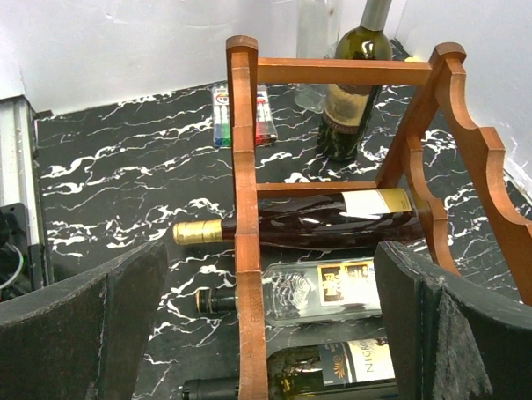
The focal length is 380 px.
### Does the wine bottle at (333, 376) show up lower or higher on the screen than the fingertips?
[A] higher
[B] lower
B

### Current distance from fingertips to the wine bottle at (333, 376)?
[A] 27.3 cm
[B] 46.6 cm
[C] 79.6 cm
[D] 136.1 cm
A

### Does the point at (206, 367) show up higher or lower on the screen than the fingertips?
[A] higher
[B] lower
B

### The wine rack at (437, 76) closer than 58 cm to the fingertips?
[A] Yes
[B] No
A

